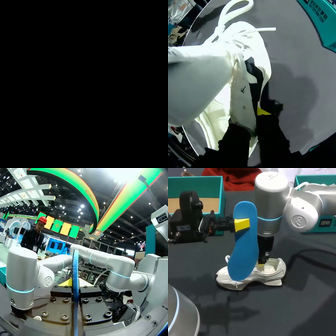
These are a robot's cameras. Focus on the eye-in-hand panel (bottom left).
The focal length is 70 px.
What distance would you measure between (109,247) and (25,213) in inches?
353.48

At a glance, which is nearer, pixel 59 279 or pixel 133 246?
pixel 59 279

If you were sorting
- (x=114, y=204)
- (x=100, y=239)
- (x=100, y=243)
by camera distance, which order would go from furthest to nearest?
(x=100, y=239) > (x=114, y=204) > (x=100, y=243)

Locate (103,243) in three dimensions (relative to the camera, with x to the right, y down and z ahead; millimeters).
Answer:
(630, -270, 2383)

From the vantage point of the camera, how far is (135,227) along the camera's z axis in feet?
17.151

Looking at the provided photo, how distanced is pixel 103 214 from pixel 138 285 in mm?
5897

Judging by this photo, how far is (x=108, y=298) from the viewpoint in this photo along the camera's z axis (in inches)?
86.70

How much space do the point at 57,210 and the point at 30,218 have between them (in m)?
3.046

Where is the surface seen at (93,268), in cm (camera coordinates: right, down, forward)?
(31.0, 51.8, 232.0)

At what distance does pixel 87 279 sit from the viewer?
8.073 feet

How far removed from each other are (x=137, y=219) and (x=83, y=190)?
460.9cm

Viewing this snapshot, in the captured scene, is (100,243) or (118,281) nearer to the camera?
(118,281)

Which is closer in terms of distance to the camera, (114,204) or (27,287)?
(27,287)

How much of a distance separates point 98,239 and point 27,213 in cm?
835.3

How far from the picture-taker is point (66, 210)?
5.972 metres

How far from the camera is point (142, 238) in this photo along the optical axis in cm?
583.6

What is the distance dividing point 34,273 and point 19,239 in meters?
5.993

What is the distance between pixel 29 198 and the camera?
139.09 inches

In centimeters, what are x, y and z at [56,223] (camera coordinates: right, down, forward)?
(-265.0, -286.8, 659.3)

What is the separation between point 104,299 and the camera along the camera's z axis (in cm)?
218.8

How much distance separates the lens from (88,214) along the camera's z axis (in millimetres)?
5895

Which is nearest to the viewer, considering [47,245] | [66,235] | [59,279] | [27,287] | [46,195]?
[27,287]

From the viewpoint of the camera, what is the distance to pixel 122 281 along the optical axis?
0.983 feet
